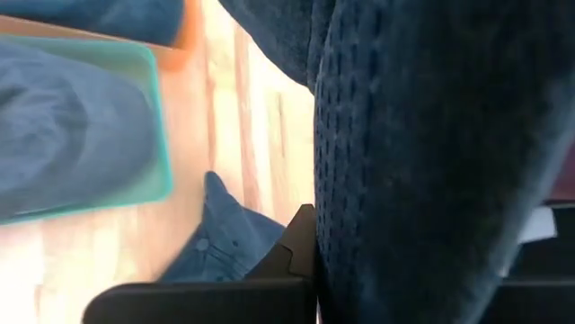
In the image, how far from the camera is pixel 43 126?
0.252 metres

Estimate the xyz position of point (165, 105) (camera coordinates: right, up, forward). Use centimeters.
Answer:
(-17.3, 8.3, 40.5)

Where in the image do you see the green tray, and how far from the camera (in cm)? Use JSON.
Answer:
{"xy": [161, 135], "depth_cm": 34.2}

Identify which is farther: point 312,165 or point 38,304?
point 312,165

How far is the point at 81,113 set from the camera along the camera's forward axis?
0.283 meters

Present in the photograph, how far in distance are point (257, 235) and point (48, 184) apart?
218 millimetres

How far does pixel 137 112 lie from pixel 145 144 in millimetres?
37

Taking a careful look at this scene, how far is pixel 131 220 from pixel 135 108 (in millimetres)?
139

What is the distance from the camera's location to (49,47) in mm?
302

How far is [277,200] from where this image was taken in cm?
45.4

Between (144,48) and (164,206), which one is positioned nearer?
(144,48)

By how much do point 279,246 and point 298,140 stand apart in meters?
0.422

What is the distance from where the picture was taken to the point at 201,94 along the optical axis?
43.1cm

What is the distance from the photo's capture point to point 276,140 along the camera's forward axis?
1.550 ft

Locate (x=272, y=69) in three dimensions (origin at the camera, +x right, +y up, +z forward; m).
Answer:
(-0.029, 0.162, 0.496)

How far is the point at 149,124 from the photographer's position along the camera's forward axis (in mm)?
344

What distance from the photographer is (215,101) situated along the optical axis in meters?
0.438

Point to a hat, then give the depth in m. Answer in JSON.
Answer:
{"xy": [73, 117], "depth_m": 0.271}

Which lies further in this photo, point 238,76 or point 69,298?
point 238,76
